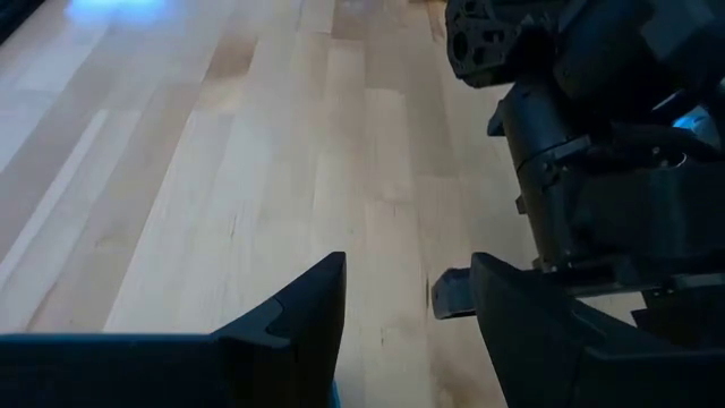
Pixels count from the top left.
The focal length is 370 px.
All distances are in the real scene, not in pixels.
[INFO] pixel (196, 227)–pixel (8, 178) distance: 176 mm.
[INFO] range to pixel (354, 379): 251 mm.
[INFO] farther of pixel (8, 178) and pixel (395, 68): Pixel (395, 68).
[INFO] distance pixel (135, 248) to pixel (354, 379): 200 mm.
[INFO] which farther pixel (184, 40) or pixel (196, 227): Pixel (184, 40).
[INFO] pixel (135, 248) z-depth: 292 mm.
[INFO] pixel (327, 217) observed depth: 324 mm.
